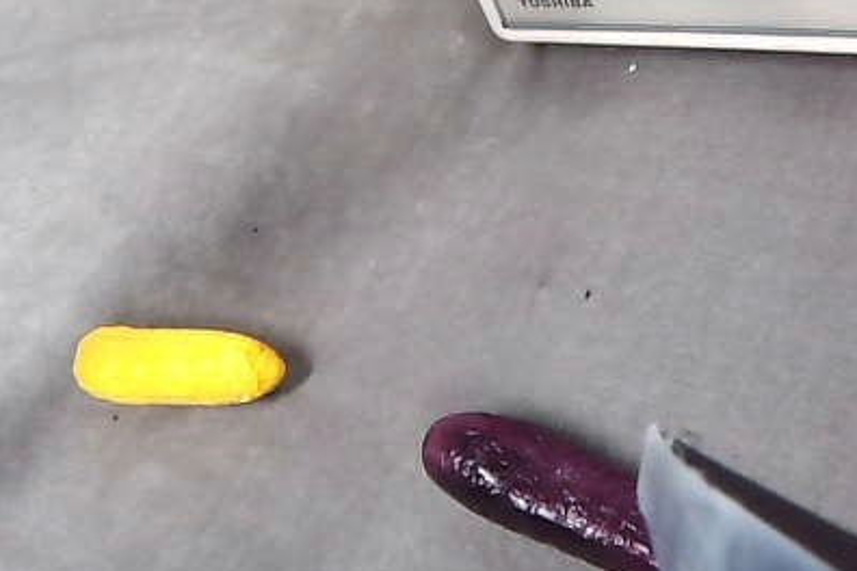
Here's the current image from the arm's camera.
Question: how much further forward from fingertips to the eggplant
Answer: 221 mm

Question: In the wrist view, how should the gripper be shifted to sit in line with the eggplant?
Answer: right: 90 mm, then down: 158 mm

